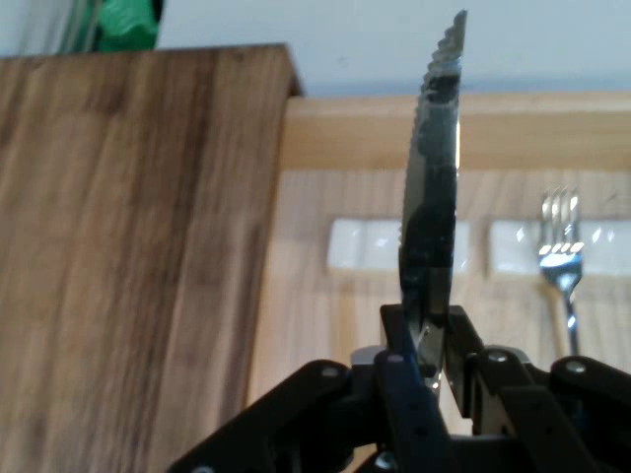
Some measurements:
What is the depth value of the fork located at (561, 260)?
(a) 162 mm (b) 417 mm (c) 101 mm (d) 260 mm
(b)
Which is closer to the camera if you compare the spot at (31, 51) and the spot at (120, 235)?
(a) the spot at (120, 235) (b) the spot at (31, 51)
(a)
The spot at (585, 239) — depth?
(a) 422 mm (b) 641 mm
(a)
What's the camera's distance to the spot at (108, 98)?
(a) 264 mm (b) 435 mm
(b)
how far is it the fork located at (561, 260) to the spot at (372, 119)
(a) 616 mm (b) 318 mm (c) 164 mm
(c)
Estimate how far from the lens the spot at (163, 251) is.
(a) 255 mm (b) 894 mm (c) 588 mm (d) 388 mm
(d)
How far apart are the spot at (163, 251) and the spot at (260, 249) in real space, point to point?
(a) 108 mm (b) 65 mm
(b)
